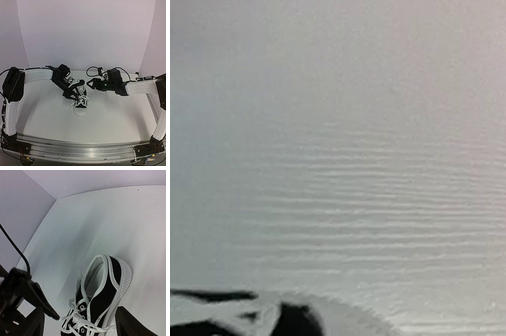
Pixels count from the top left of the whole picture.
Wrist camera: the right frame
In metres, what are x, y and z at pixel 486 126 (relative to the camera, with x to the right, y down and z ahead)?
(0.091, -0.026, 0.313)

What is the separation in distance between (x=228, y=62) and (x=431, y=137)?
0.117 metres

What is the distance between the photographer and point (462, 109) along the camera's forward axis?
312mm

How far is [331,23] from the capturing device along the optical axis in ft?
1.010

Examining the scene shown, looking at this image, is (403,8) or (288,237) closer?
(288,237)

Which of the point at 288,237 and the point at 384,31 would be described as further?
the point at 384,31

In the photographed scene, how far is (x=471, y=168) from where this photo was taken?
0.956 feet

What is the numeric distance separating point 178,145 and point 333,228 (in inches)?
3.19

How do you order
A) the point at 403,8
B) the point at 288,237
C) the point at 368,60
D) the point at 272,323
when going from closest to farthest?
the point at 272,323
the point at 288,237
the point at 368,60
the point at 403,8

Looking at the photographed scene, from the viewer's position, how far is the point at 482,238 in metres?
0.271

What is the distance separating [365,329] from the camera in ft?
0.590

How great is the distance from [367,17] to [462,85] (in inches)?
2.83

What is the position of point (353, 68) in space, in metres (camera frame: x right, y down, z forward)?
(0.010, -0.056, 0.295)

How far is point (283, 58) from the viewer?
0.920 ft

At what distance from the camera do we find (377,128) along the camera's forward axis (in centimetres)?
28.0

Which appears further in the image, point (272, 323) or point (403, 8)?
point (403, 8)

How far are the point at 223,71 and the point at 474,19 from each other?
7.82 inches

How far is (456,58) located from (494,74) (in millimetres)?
30

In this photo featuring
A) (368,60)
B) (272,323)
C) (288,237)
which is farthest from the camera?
(368,60)

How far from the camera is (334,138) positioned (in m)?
0.266

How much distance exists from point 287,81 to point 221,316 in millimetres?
149

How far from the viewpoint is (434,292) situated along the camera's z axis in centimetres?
24.4

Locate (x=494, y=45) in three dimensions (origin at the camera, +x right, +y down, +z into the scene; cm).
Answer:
(11.3, -8.7, 35.8)
